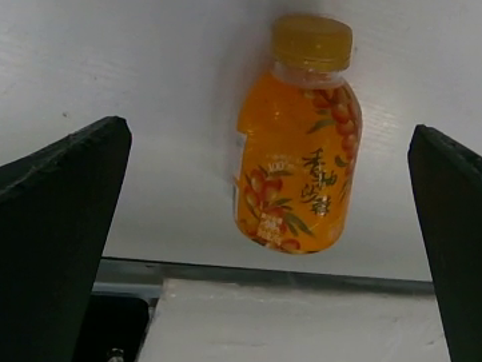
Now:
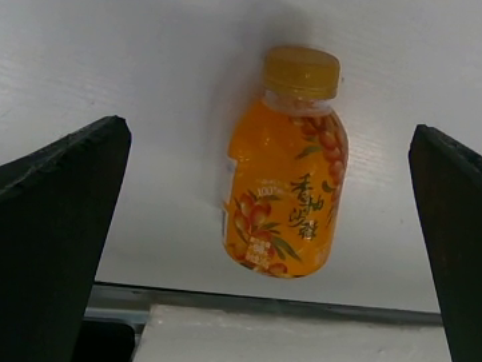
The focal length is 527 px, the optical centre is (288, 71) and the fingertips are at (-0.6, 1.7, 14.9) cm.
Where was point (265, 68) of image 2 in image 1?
[273, 39]
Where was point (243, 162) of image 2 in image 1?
[253, 136]
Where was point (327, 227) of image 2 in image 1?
[341, 203]
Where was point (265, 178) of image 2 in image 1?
[275, 153]
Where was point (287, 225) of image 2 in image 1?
[300, 200]
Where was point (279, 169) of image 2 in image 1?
[290, 144]
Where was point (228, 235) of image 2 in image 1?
[240, 211]
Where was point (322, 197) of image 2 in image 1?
[335, 171]
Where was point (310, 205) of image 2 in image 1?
[323, 180]
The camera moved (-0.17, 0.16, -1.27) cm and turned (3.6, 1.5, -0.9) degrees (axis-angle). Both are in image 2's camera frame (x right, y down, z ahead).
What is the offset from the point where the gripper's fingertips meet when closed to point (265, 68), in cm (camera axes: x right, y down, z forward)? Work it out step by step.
Match in image 1: (273, 39)
Lens distortion: small
Without the rotation = (273, 39) rotated by (-3.6, -1.5, 0.9) degrees = (259, 72)
Shift in x = 259 - 265 = -6 px, too small to triangulate
Estimated depth ~ 27.2 cm
Right of the camera = (x - centre x) * depth / focal length = (265 - 288) * 27.2 / 527 = -1.2 cm
Down from the camera = (y - centre y) * depth / focal length = (68 - 71) * 27.2 / 527 = -0.2 cm
From the fingertips = (right, down, depth) - fingertips = (-1.2, -0.2, 27.2) - (-0.6, 1.7, 14.9) = (-0.6, -1.9, 12.3) cm
Between the fingers? no
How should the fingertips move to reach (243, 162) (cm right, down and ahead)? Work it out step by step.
Match in image 1: (253, 136)
Lens distortion: small
Without the rotation = (253, 136) rotated by (-3.6, -1.5, 0.9) degrees = (237, 169)
Shift in y = 169 - 162 = 7 px, too small to triangulate
Estimated depth ~ 27.2 cm
Right of the camera = (x - centre x) * depth / focal length = (243 - 288) * 27.2 / 527 = -2.3 cm
Down from the camera = (y - centre y) * depth / focal length = (162 - 71) * 27.2 / 527 = 4.7 cm
From the fingertips = (right, down, depth) - fingertips = (-2.3, 4.7, 27.2) - (-0.6, 1.7, 14.9) = (-1.7, 3.0, 12.3) cm
Between the fingers? no
